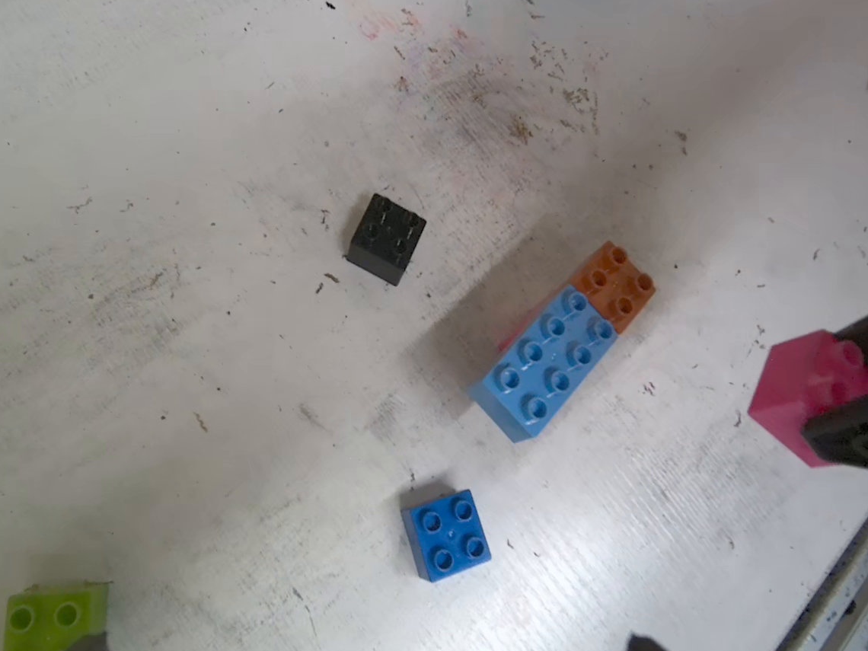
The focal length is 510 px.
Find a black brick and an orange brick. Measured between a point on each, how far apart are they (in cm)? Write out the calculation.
Black brick: at (387, 238), depth ≈ 26.1 cm
Orange brick: at (614, 285), depth ≈ 23.4 cm
Offset in the image plane ≈ 10.7 cm
Depth offset = 26.1 − 23.4 = 2.7 cm
Total distance = √(offset in the image plane² + depth offset²) = √(10.7² + 2.7²) = 11.0 cm
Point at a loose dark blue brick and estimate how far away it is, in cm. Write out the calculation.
Pixel: (445, 537)
Edges: (411, 548), (482, 526)
Size in the image = √((482 − 411)² + (548 − 526)²) = 74 px
Real size ≈ 3.4 cm
Distance = focal length × real size / size in the image = 510 × 3.4 / 74 = 23.4 cm
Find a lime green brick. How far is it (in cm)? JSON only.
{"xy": [42, 630], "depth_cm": 19.6}
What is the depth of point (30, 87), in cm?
26.8
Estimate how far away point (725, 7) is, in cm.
37.3
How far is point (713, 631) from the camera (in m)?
0.263
